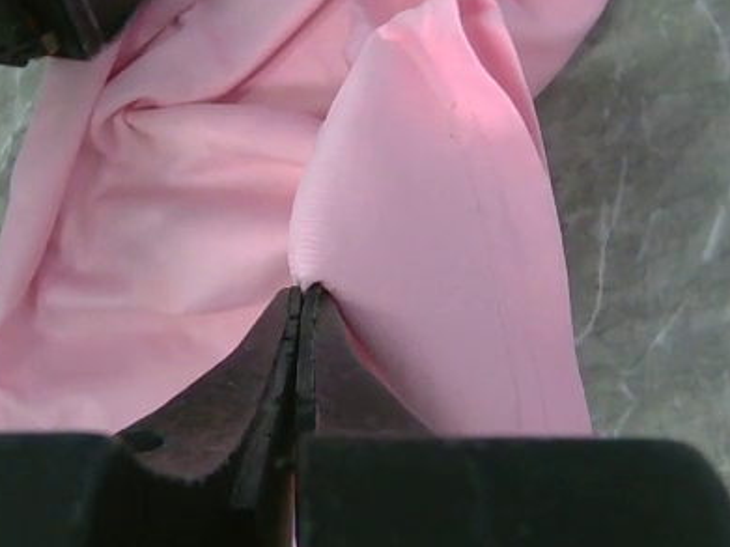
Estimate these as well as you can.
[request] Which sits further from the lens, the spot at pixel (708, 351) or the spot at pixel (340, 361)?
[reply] The spot at pixel (708, 351).
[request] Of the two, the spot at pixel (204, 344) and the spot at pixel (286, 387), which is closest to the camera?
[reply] The spot at pixel (286, 387).
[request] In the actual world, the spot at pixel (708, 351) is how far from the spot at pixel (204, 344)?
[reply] 0.244 meters.
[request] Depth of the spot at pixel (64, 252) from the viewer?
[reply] 0.397 meters.
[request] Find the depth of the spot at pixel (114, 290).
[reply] 0.389 meters.
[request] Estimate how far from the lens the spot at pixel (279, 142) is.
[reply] 0.359 meters.
